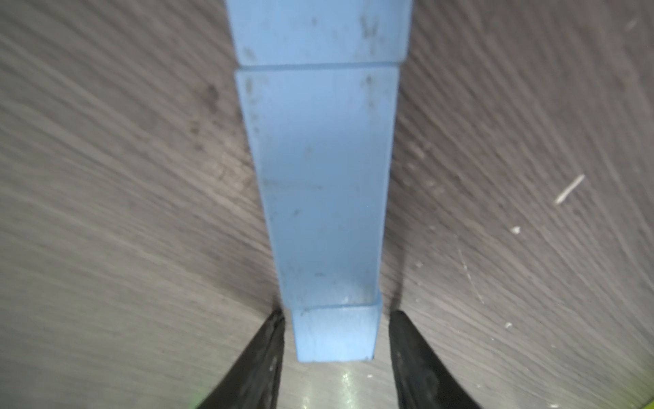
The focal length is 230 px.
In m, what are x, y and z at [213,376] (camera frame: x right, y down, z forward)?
(-0.060, 0.085, 0.116)

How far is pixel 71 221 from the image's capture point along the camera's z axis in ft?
0.226

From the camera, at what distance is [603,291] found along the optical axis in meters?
0.096

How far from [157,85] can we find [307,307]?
0.218 ft

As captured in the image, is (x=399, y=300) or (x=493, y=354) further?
(x=493, y=354)

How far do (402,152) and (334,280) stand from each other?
38mm

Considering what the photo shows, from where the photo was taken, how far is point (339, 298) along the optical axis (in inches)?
2.66

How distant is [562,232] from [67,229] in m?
0.162

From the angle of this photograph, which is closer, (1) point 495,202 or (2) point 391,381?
(1) point 495,202

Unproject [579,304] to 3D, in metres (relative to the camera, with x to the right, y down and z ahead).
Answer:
(0.108, 0.044, 0.099)

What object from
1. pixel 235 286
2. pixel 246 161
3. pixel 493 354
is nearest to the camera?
pixel 246 161

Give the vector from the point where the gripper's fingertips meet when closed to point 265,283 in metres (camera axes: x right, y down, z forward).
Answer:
(-0.025, -0.020, -0.010)

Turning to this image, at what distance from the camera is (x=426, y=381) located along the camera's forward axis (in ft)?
0.215

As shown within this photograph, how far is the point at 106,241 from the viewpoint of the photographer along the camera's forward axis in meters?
0.073

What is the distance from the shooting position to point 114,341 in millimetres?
98

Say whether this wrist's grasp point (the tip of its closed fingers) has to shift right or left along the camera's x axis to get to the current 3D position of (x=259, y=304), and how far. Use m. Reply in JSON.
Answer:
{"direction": "left", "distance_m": 0.029}

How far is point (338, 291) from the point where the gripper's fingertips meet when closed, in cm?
3.8

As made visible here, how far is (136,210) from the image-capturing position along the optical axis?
0.223 feet

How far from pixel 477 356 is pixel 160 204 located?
154mm

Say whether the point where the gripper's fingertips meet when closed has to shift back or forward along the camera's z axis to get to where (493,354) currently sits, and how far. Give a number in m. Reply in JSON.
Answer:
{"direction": "forward", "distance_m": 0.022}

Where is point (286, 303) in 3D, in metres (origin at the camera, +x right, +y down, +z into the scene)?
(-0.014, 0.030, 0.068)

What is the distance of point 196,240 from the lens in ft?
0.244

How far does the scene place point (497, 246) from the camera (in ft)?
0.266

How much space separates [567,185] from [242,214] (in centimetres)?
10.0

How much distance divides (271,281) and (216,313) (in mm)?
29

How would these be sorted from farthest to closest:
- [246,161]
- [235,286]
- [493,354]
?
[493,354] > [235,286] > [246,161]

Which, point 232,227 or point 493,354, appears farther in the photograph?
point 493,354
